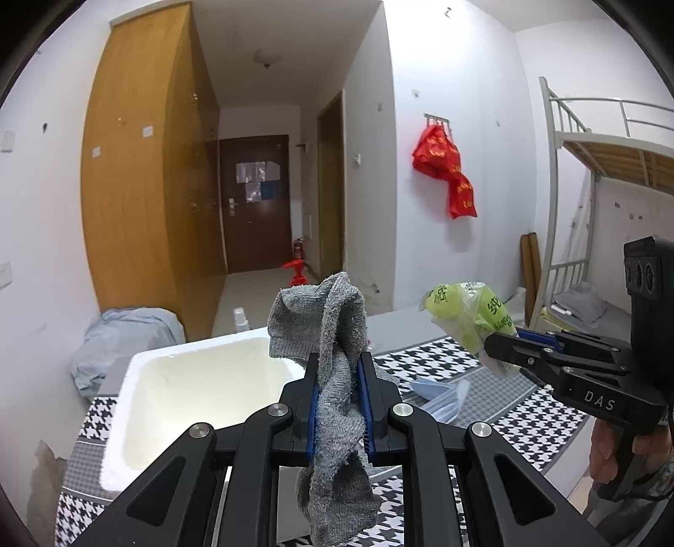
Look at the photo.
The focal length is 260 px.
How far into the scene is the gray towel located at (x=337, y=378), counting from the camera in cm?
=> 9.6 cm
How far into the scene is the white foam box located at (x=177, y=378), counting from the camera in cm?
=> 22.7 cm
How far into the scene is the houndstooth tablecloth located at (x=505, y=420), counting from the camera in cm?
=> 30.0 cm
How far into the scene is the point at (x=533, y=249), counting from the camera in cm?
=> 185.0 cm
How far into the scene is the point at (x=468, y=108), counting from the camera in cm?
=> 129.5 cm
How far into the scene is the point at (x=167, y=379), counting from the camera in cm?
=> 22.1 cm
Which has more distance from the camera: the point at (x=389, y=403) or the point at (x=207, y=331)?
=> The point at (x=207, y=331)
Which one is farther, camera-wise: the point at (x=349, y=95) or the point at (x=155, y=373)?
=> The point at (x=349, y=95)
